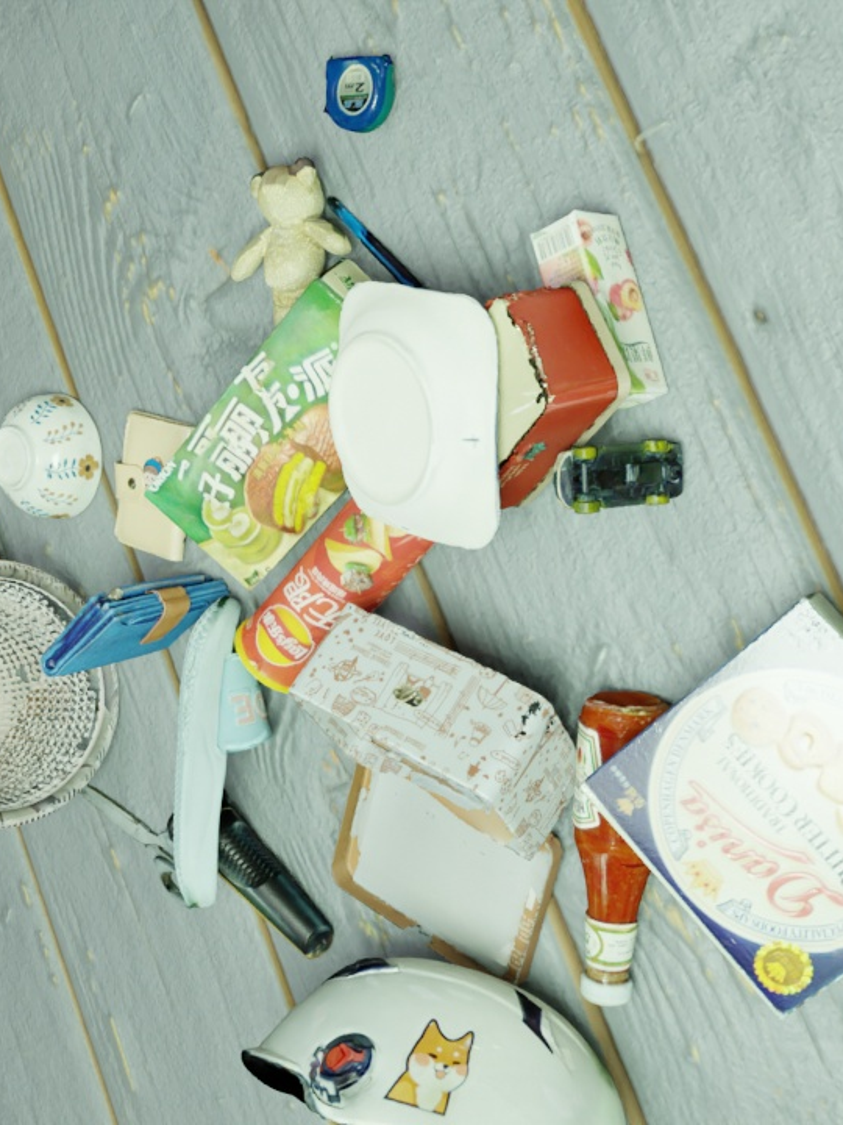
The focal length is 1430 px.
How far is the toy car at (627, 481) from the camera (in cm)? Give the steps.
Edges: (555, 482), (683, 469)
Actual size: about 8.1 cm
Apparent size = sqrt((683 - 555)^2 + (482 - 469)^2) = 129 px
Distance = focal length * actual size / apparent size = 1430 * 8.1 / 129 = 89.8 cm
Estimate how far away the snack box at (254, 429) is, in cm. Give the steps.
Edges: (367, 278), (170, 519)
Actual size: about 22.9 cm
Apparent size = sqrt((367 - 170)^2 + (519 - 278)^2) = 311 px
Distance = focal length * actual size / apparent size = 1430 * 22.9 / 311 = 105.3 cm
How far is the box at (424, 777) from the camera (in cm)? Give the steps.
Edges: (291, 685), (562, 814)
Actual size: about 21.1 cm
Apparent size = sqrt((562 - 291)^2 + (814 - 685)^2) = 300 px
Distance = focal length * actual size / apparent size = 1430 * 21.1 / 300 = 100.6 cm
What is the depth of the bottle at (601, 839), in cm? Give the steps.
Edges: (627, 690), (589, 1001)
Actual size: about 20.6 cm
Apparent size = sqrt((627 - 589)^2 + (1001 - 690)^2) = 313 px
Distance = focal length * actual size / apparent size = 1430 * 20.6 / 313 = 94.1 cm
